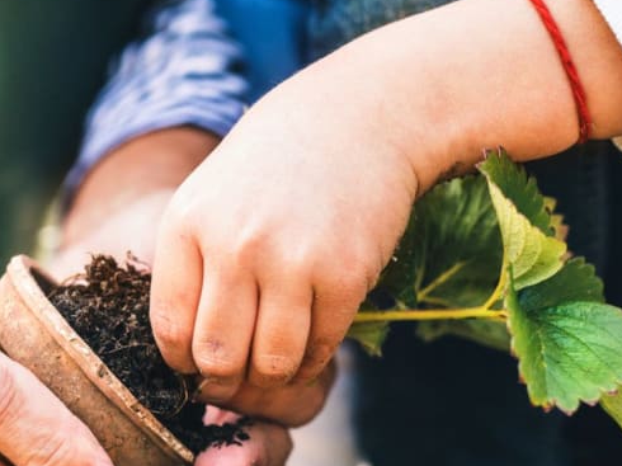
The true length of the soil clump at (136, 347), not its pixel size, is 0.07 metres.
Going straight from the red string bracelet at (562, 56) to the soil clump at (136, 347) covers 0.15 metres.
